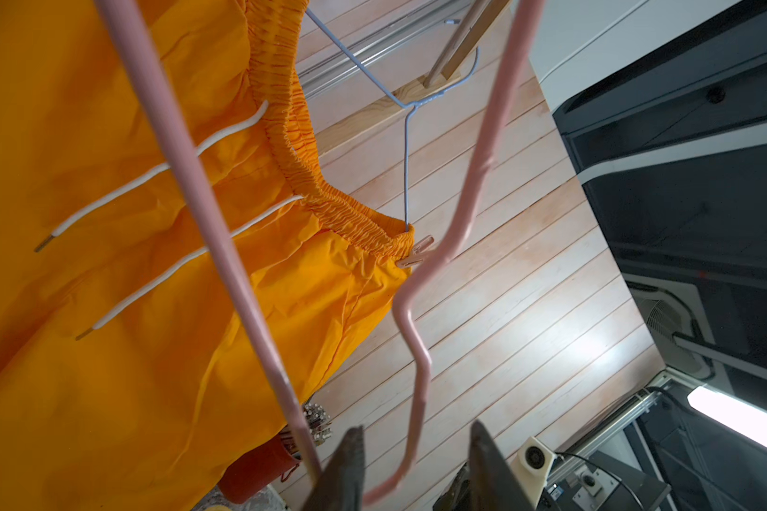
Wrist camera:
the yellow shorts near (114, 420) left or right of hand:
left
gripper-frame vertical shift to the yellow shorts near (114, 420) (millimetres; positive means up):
-184
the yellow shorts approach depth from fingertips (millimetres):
146
